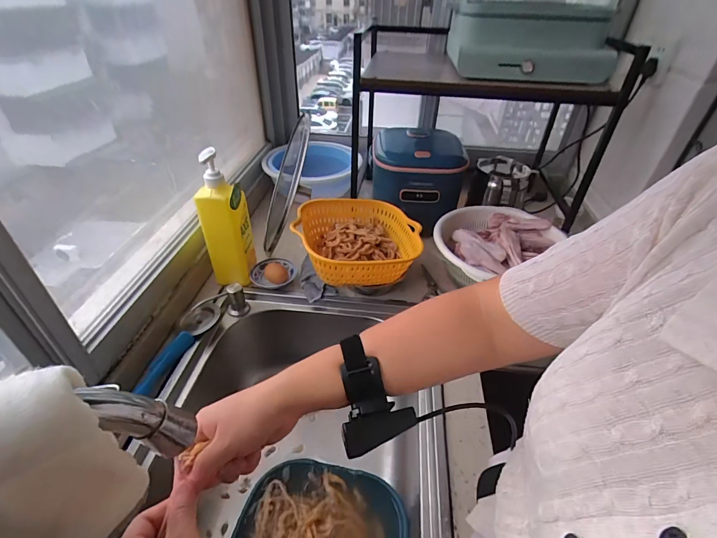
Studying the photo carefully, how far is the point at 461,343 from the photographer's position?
0.334 metres

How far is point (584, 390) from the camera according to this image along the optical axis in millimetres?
215

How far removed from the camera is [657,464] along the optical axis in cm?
17.7

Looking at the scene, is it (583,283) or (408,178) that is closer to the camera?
(583,283)

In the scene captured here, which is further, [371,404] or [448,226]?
[448,226]

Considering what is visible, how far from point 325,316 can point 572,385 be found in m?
0.564

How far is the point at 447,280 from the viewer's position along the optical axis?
0.803m

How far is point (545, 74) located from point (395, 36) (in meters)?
0.413

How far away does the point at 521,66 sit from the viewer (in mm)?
708

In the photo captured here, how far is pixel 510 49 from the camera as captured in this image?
70.2cm

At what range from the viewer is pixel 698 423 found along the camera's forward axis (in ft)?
0.554

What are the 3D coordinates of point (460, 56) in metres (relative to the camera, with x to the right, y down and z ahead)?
(0.196, -0.408, 0.700)

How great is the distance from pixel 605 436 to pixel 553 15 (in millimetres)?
760

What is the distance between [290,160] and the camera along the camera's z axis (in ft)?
3.559

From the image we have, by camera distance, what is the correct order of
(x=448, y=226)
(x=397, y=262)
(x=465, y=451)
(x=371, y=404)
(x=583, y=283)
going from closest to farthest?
(x=583, y=283), (x=371, y=404), (x=465, y=451), (x=397, y=262), (x=448, y=226)

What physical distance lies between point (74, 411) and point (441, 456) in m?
0.463

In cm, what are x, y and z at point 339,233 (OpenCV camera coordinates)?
(-3.9, -7.4, 75.6)

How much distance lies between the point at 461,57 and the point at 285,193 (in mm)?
553

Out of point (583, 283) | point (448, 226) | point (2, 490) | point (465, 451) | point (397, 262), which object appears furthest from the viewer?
point (448, 226)

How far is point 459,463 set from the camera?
50.9cm

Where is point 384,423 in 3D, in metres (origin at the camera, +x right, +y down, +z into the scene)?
(0.024, 0.143, 0.338)

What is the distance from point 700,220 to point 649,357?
0.080 meters
